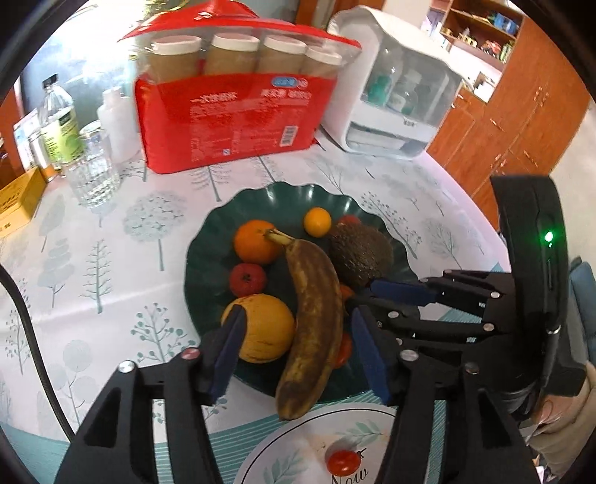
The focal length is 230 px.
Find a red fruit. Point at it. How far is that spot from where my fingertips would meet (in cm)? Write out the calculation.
Where the fingertips would meet: pixel (296, 311), depth ~ 13.1 cm
Red fruit: pixel (247, 278), depth ~ 18.9 cm
Ahead = object depth - fingertip depth = 18.9 - 13.1 = 5.8 cm
Right of the fingertips ~ -4.1 cm
Down from the fingertips ~ -1.3 cm
Total distance = sqrt(ahead**2 + right**2 + down**2) = sqrt(5.8**2 + (-4.1)**2 + (-1.3)**2) = 7.2 cm
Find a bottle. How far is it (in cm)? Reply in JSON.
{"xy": [121, 128], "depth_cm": 23.3}
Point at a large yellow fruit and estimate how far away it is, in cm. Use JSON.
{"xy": [270, 319], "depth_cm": 15.3}
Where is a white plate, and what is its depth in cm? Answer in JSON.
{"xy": [348, 427], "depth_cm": 15.9}
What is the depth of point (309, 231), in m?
0.251
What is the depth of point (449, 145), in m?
1.428
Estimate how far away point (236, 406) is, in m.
0.154
